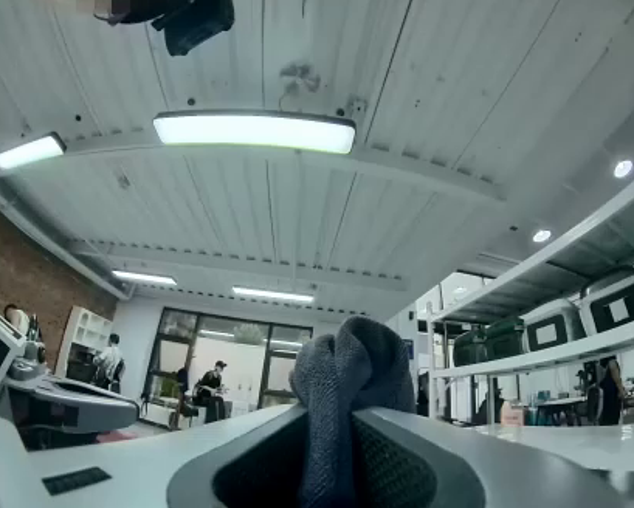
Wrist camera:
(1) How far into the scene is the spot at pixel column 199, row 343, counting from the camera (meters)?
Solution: 4.48
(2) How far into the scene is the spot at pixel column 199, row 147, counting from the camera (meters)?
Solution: 1.56
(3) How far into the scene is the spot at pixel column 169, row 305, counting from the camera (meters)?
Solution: 4.71
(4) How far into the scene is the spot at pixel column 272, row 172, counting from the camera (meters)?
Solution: 1.99
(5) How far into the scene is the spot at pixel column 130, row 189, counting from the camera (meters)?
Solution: 2.22
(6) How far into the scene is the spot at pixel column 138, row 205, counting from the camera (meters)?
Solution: 2.44
